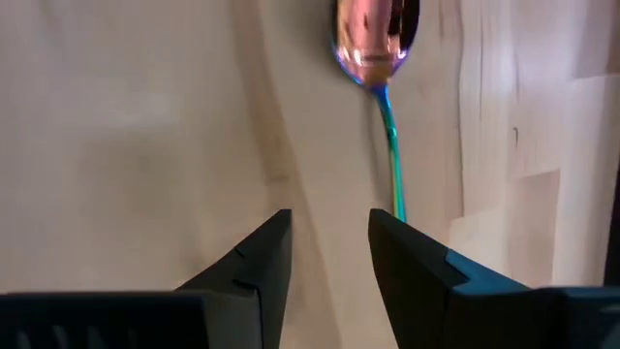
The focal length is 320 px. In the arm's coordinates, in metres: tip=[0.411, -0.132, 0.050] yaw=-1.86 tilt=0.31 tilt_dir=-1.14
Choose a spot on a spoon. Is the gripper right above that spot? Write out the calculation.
Spoon: at (373, 23)
Where the gripper would land: (305, 194)
Gap right in the image ~ 0.026 m
Gap up in the image ~ 0.080 m
Image right, in the arm's axes = (cos(yaw), sin(yaw)) = (cos(-1.86), sin(-1.86)) = (-0.285, -0.958)
Image up, in the arm's axes = (-sin(yaw), cos(yaw)) = (0.958, -0.285)
Move = gap right * image right + gap up * image up = 0.026 * (-0.285, -0.958) + 0.080 * (0.958, -0.285) = (0.069, -0.048) m
Goal = tip + move = (0.411, -0.132) + (0.069, -0.048) = (0.480, -0.180) m
Distance to move = sqrt(0.069**2 + (-0.048)**2) = 0.084 m
Lined up (within 0.02 m)? 0.084 >= 0.02, so no
